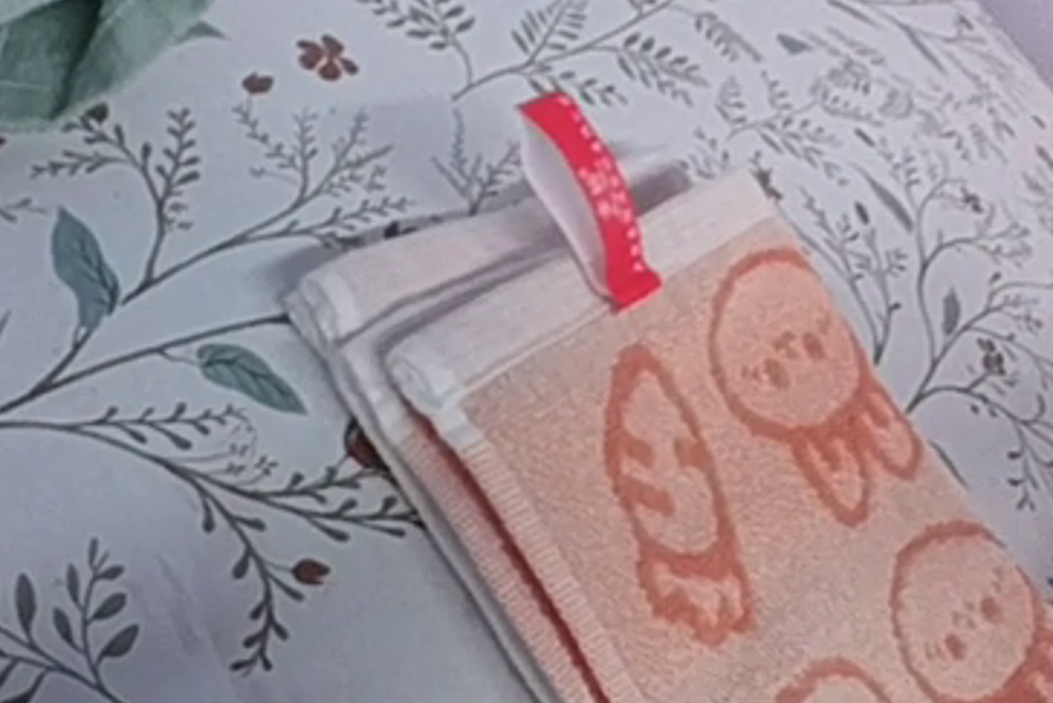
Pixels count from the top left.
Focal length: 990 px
Query: In the image, should the red tag move up or down to reach the cloth located at (770, 620)?
Result: down
Query: i want the red label located at (551, 114) where the cloth located at (770, 620) is. how far left/right, up/down and forward/back in camera terms? Use centimetres. Positive means right and down and forward.
Result: [+4.5, +10.4, -0.7]
Query: To get the cloth located at (770, 620) over to the red tag, would it have to go right or left in the image?
Result: left
